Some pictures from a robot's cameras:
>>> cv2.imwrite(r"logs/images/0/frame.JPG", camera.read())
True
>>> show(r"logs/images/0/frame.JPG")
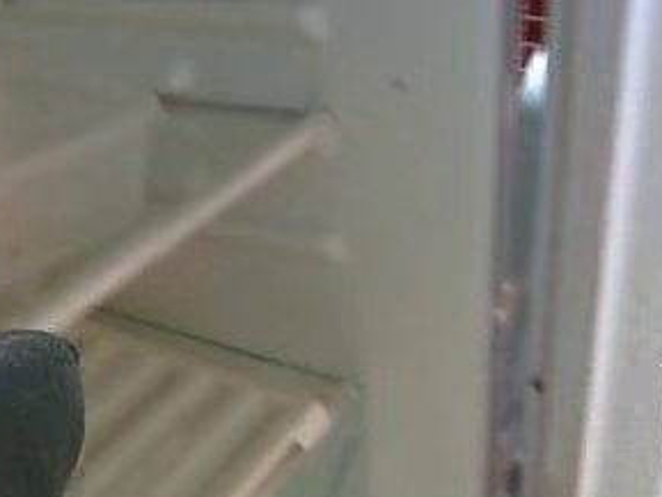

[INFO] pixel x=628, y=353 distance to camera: 46.7 cm
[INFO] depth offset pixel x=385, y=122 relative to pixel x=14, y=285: 13.5 cm
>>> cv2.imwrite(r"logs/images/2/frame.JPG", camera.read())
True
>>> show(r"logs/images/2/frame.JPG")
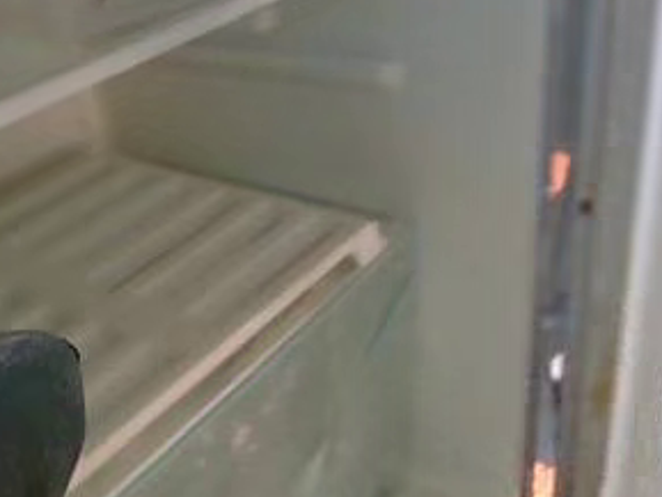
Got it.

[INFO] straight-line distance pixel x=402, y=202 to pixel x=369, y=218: 2.3 cm
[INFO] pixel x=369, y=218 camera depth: 60.0 cm
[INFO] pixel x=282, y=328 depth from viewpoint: 53.1 cm
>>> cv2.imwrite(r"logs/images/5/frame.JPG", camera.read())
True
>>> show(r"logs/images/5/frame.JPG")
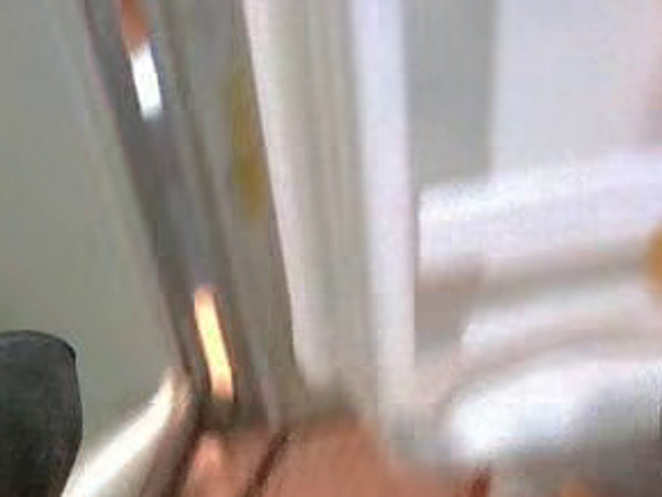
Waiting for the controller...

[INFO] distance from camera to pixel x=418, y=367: 30.1 cm
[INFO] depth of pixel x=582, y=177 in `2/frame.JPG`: 53.2 cm
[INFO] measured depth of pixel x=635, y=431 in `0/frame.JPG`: 47.6 cm
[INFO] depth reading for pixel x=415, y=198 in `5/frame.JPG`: 25.9 cm
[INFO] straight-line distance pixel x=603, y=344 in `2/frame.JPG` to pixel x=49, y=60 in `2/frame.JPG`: 36.4 cm
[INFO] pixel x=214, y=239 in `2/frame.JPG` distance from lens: 57.5 cm
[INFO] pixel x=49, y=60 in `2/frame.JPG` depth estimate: 38.9 cm
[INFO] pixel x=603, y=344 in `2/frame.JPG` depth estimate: 56.9 cm
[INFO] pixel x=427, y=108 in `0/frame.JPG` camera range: 47.2 cm
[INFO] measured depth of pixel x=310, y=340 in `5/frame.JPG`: 37.3 cm
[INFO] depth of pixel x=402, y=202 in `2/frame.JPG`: 60.2 cm
